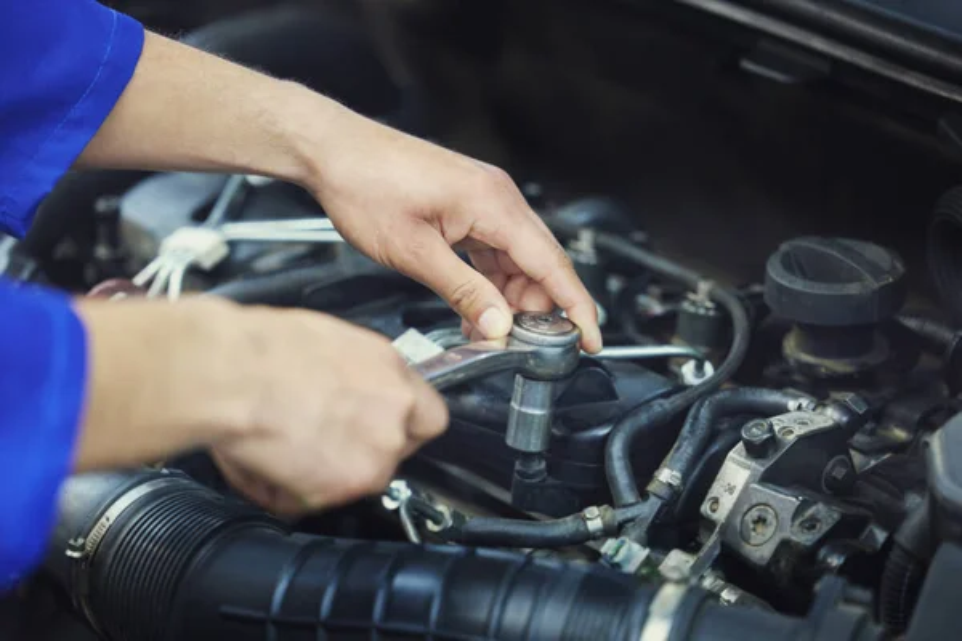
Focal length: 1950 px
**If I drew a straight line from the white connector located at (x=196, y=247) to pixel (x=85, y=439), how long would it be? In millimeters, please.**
416 mm.

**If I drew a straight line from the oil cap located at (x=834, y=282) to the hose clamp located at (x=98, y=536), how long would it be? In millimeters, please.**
382 mm.

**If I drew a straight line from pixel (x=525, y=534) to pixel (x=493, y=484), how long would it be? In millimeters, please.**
99 mm.

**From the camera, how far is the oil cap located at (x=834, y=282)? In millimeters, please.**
981 mm.

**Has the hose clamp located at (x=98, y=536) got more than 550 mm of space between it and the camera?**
Yes.

